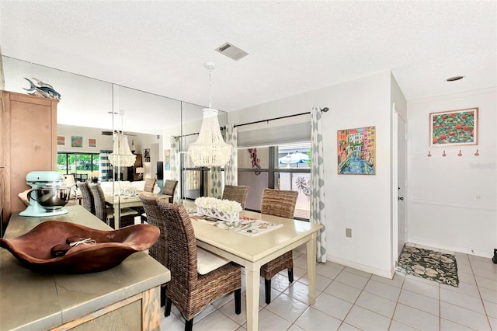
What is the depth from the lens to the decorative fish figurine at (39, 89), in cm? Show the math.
Edge pixels: (23, 88), (61, 97)
Actual size parallel to the image plane ≈ 37.7 cm
Apparent size = sqrt((61 - 23)^2 + (97 - 88)^2) = 39 px
Focal length ≈ 220 px
Distance from the camera = focal length * actual size / apparent size = 220 * 37.7 / 39 = 212.7 cm
